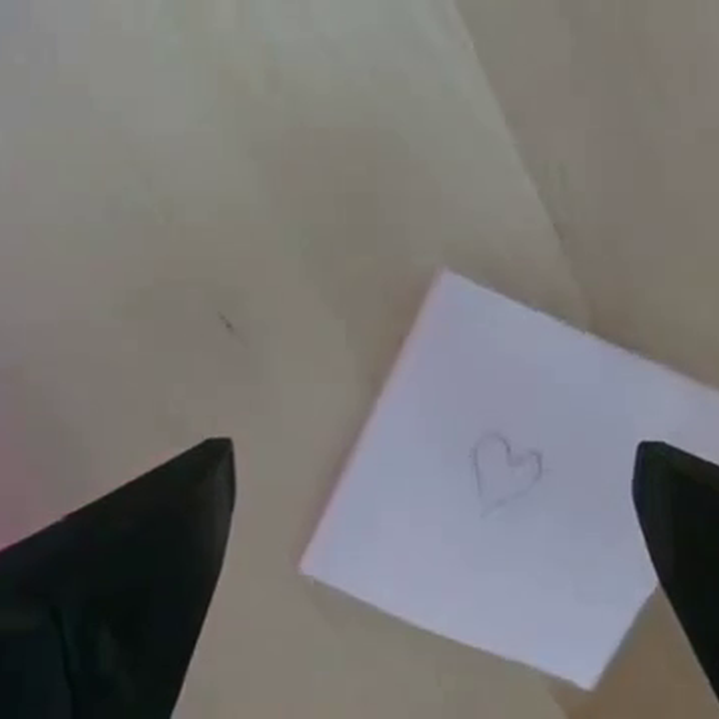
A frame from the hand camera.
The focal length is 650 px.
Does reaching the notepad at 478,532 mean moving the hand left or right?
The answer is right.
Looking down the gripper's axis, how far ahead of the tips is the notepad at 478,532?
2.6cm from the fingertips.
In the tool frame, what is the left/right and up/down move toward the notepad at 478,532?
Move the gripper 1.1cm right and 3.0cm down.
